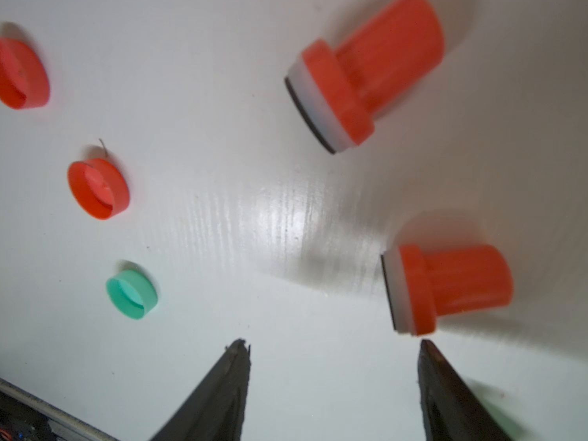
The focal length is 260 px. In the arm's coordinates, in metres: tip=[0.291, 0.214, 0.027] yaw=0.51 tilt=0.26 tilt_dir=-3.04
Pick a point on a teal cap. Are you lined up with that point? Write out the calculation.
Teal cap: at (130, 289)
Spot straight below the gripper: (345, 317)
Offset right in the picture ≈ -0.121 m
Offset up in the picture ≈ -0.010 m, ignoring height (the point only appears above the landing spot because of the viewpoint)
Picture right, in the arm's axes = (cos(yaw), sin(yaw)) = (cos(0.51), sin(0.51)) = (0.873, 0.488)
Picture up, in the arm's axes = (-sin(yaw), cos(yaw)) = (-0.488, 0.873)
Move = offset right × picture right + offset up × picture up = -0.121 × (0.873, 0.488) + (-0.010) × (-0.488, 0.873) = (-0.101, -0.068) m
New position = tip + move = (0.291, 0.214) + (-0.101, -0.068) = (0.190, 0.146) m
Length of the move = √((-0.101)² + (-0.068)²) = 0.122 m
Lined up (within 0.02 m)? 0.122 ≥ 0.02, so no
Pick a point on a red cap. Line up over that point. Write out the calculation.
Red cap: at (96, 180)
Spot straight below the gripper: (345, 317)
Offset right in the picture ≈ -0.116 m
Offset up in the picture ≈ 0.049 m
Picture right, in the arm's axes = (cos(yaw), sin(yaw)) = (cos(0.51), sin(0.51)) = (0.873, 0.488)
Picture up, in the arm's axes = (-sin(yaw), cos(yaw)) = (-0.488, 0.873)
Move = offset right × picture right + offset up × picture up = -0.116 × (0.873, 0.488) + 0.049 × (-0.488, 0.873) = (-0.125, -0.014) m
New position = tip + move = (0.291, 0.214) + (-0.125, -0.014) = (0.166, 0.200) m
Length of the move = √((-0.125)² + (-0.014)²) = 0.126 m
Already lined up (within 0.02 m)? 0.126 ≥ 0.02, so no
